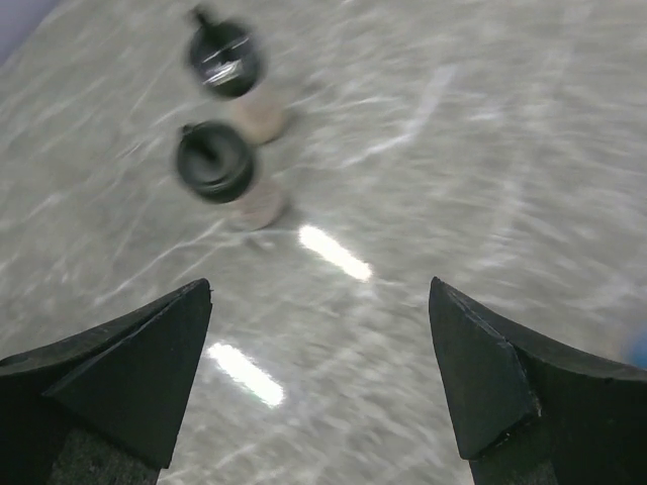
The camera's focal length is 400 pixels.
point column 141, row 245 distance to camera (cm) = 41
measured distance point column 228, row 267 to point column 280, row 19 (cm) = 29
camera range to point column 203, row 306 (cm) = 14
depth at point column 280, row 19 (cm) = 45
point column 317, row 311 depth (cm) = 37
